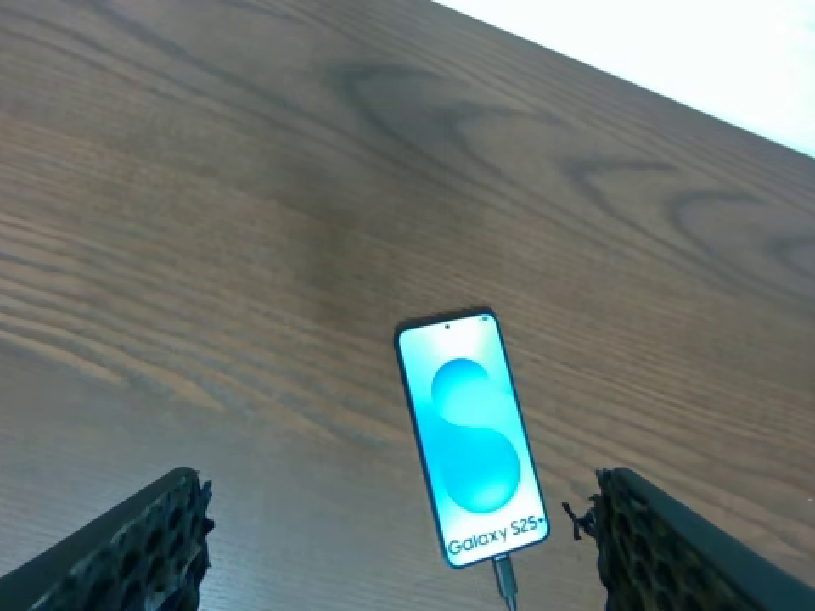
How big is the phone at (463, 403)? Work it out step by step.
Actual size ≈ 16.0 cm
Edge pixels: (442, 314), (499, 554)
Size in the image = √((499 − 442)² + (554 − 314)²) = 247 px
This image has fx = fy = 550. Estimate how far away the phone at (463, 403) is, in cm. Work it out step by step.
Depth = focal length × actual size ÷ size in the image = 550 × 16.0 ÷ 247 = 35.6 cm
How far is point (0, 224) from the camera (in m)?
0.333
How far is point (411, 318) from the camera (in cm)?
38.2
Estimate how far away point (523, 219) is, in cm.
42.0
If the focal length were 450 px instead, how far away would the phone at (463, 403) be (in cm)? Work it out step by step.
Depth = focal length × actual size ÷ size in the image = 450 × 16.0 ÷ 247 = 29.1 cm
